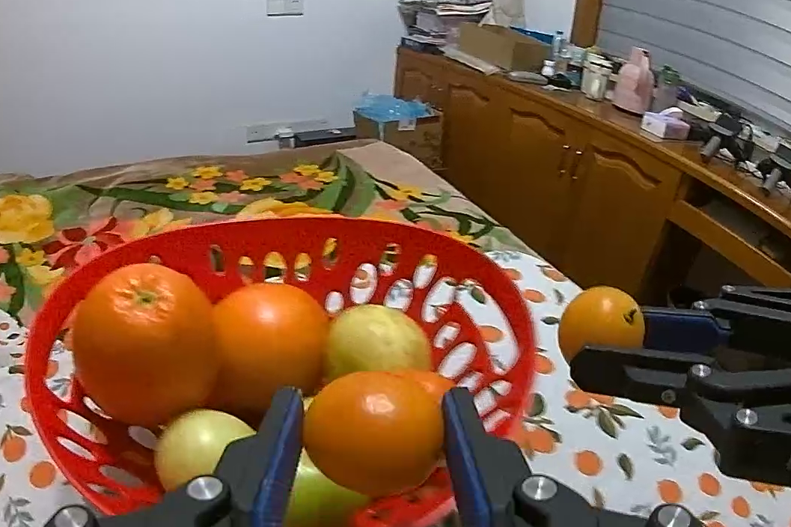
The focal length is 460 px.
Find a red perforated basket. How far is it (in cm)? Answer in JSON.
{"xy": [347, 262], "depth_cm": 31.3}
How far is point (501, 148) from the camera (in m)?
1.656
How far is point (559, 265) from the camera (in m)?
1.548
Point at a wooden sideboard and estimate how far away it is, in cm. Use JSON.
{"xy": [622, 208], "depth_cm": 124.9}
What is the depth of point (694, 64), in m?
1.260
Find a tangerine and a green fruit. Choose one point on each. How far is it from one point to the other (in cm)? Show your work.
Tangerine: pixel (144, 337), depth ≈ 16.9 cm
Green fruit: pixel (368, 337), depth ≈ 23.6 cm
Offset in the image plane ≈ 9.1 cm
Depth offset = 23.6 - 16.9 = 6.7 cm
Total distance = sqrt(offset in the image plane^2 + depth offset^2) = sqrt(9.1^2 + 6.7^2) = 11.3 cm
